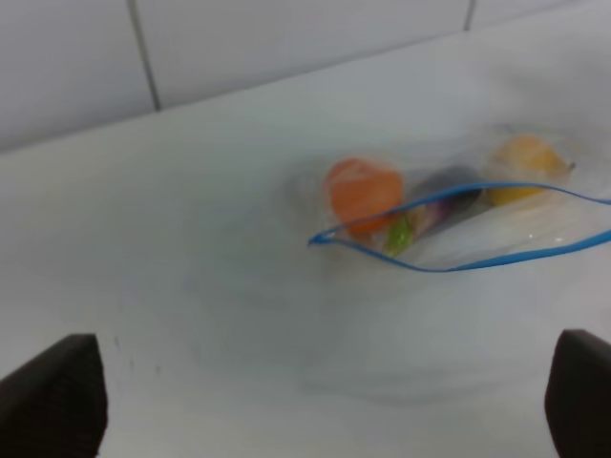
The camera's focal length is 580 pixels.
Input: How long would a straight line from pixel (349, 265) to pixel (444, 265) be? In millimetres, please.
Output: 87 mm
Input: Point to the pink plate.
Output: Not visible
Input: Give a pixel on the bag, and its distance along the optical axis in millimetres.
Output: (449, 215), 576 mm
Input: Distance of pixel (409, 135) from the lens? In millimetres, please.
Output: 656 mm
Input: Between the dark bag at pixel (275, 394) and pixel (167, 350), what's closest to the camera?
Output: Not in the image
